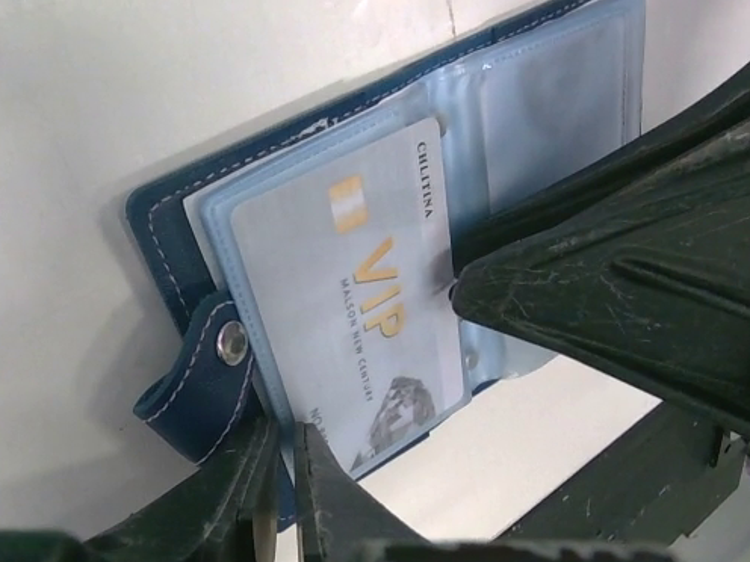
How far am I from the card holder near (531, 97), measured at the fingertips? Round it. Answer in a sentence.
Right now, the card holder near (531, 97) is 4 in from the gripper tips.
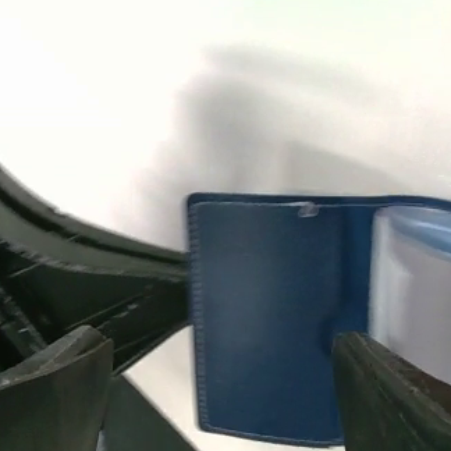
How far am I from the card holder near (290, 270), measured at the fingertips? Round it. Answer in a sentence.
Right now, the card holder near (290, 270) is 2 in from the gripper tips.
